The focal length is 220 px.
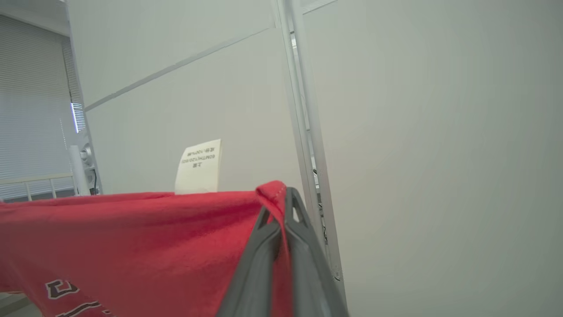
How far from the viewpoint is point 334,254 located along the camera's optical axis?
0.621 metres

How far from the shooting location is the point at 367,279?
58.7cm

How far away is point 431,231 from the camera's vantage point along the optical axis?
0.509m

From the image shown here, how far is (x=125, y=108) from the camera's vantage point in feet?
2.782

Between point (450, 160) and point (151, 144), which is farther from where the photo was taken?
point (151, 144)

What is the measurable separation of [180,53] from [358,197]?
70.7cm

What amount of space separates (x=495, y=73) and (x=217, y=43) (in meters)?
0.675

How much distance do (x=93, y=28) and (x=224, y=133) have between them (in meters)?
0.783

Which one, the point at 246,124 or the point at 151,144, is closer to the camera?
the point at 246,124

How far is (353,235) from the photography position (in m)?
0.594

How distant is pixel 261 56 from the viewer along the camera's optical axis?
59.2 centimetres

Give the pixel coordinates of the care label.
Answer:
(199, 166)

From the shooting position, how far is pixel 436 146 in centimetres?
47.5

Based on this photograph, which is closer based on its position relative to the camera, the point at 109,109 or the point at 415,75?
the point at 415,75

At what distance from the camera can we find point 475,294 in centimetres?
47.5

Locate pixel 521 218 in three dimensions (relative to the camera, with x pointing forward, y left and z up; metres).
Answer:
(0.428, -0.494, -0.088)

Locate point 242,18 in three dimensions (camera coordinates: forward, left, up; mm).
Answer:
(599, 111, 439)

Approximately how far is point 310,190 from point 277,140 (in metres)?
0.167
